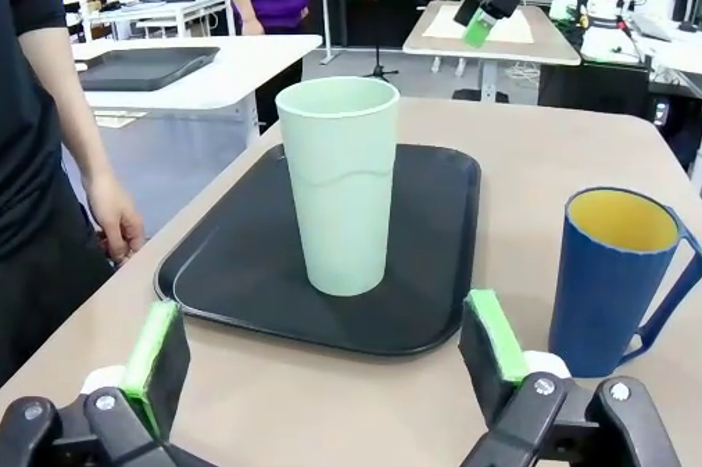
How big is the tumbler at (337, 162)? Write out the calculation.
Actual size ≈ 17.5 cm
Opposite edges: (337, 76), (337, 295)
Apparent size = 295 - 76 = 219 px
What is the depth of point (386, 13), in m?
4.25
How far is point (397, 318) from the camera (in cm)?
37.1
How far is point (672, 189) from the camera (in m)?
0.51
